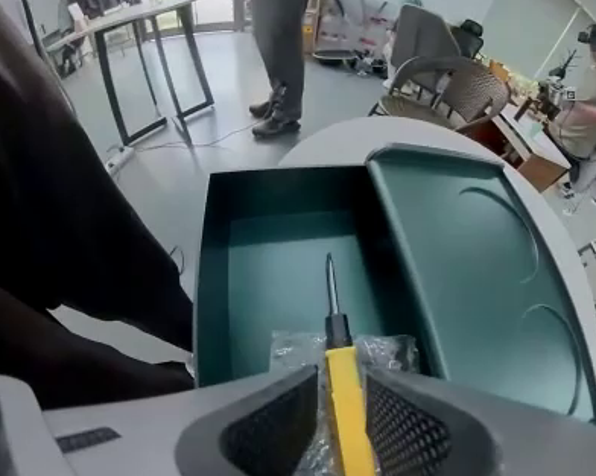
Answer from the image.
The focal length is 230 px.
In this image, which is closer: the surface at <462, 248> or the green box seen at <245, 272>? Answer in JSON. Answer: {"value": "surface at <462, 248>"}
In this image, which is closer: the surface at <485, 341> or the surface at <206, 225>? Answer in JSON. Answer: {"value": "surface at <485, 341>"}
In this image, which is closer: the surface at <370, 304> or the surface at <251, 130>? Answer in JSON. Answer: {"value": "surface at <370, 304>"}
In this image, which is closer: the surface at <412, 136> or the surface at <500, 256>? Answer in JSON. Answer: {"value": "surface at <500, 256>"}
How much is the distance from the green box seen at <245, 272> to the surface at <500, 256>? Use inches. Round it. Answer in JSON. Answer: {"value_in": 8}
